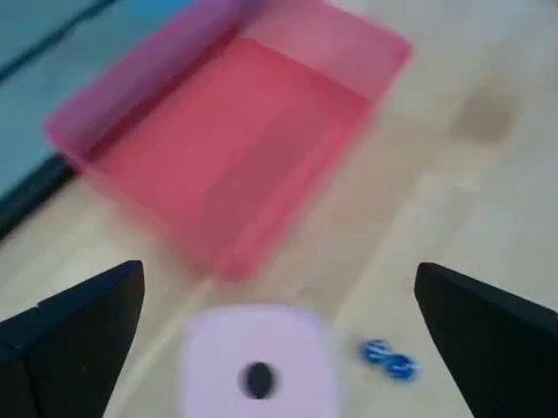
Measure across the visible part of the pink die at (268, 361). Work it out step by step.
True size ≈ 7.1 cm
Opposite edges: (183, 361), (331, 361)
Apparent size = 331 − 183 = 148 px
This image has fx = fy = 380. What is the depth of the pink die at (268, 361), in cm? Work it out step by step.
Distance = focal length × true size ÷ apparent size = 380 × 7.1 ÷ 148 = 18.2 cm
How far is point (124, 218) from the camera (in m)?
0.304
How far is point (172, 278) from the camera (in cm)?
28.3
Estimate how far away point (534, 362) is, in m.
0.068
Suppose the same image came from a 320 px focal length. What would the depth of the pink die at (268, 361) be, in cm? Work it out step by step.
Distance = focal length × true size ÷ apparent size = 320 × 7.1 ÷ 148 = 15.4 cm
